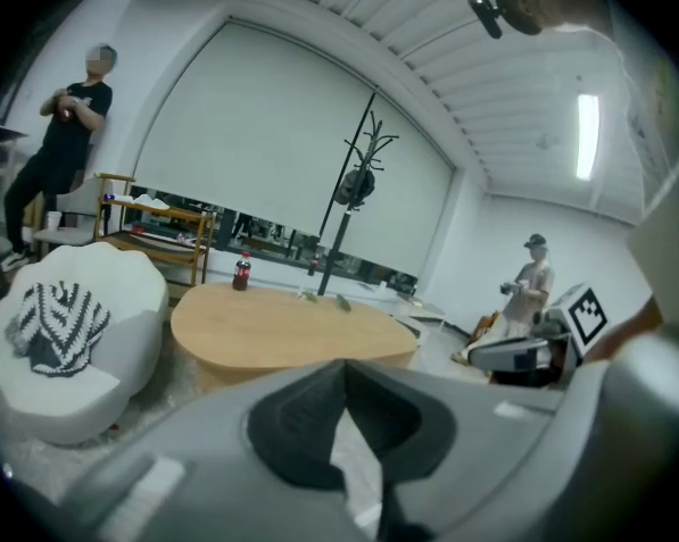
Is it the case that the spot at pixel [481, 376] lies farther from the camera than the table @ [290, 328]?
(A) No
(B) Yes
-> (B)
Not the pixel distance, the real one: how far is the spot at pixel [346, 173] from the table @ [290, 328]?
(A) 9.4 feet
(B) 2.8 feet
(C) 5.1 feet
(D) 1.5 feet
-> (C)
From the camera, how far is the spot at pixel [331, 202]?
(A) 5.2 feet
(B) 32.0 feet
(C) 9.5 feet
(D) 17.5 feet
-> (A)
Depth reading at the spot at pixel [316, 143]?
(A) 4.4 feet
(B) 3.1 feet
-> (A)
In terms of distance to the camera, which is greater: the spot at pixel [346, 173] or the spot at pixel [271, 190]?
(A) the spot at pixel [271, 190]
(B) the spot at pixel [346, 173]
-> (B)
